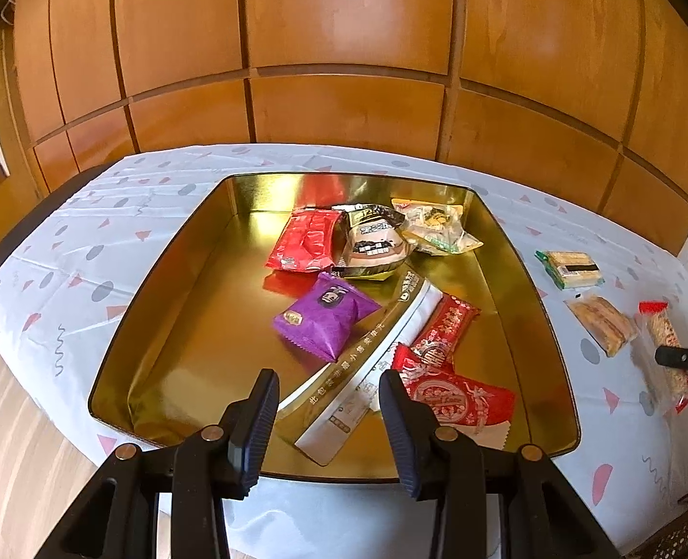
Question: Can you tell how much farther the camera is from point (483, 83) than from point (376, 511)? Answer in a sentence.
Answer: Point (483, 83) sits deeper in the scene than point (376, 511), by 26.5 cm.

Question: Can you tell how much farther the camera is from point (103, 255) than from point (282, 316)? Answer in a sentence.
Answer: Point (103, 255) sits deeper in the scene than point (282, 316), by 9.2 cm.

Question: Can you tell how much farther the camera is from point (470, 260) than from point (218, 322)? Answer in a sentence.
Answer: Point (470, 260) sits deeper in the scene than point (218, 322), by 6.7 cm.

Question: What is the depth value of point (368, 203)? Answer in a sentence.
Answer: The distance from the camera to point (368, 203) is 32.4 cm.

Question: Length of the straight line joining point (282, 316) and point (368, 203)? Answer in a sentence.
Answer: A string stretched from point (282, 316) to point (368, 203) would measure 17.9 cm.

